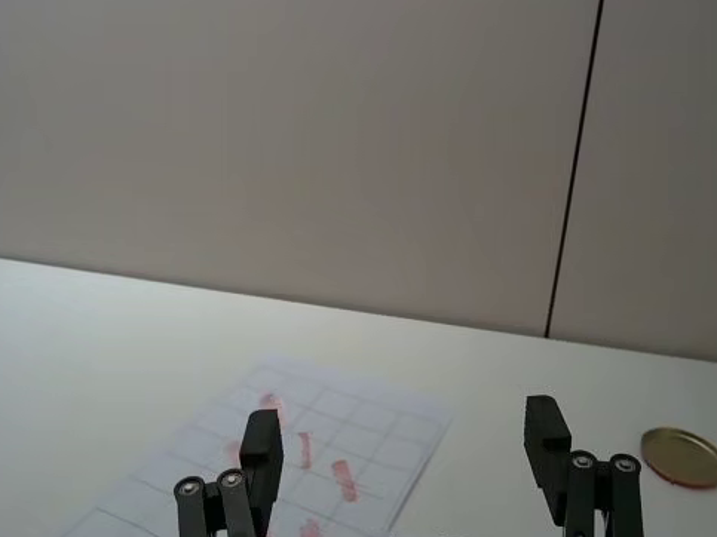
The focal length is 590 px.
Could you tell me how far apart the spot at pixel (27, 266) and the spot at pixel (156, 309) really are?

That's roughly 22.3 cm.

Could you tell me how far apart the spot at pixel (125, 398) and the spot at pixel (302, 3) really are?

That's roughly 42.1 cm.

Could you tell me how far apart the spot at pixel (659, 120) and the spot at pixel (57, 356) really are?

That's roughly 64.2 cm.

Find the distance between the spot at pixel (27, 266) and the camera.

Its depth is about 78.2 cm.

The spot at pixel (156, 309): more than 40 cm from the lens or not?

yep

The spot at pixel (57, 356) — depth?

Approximately 60.7 cm.

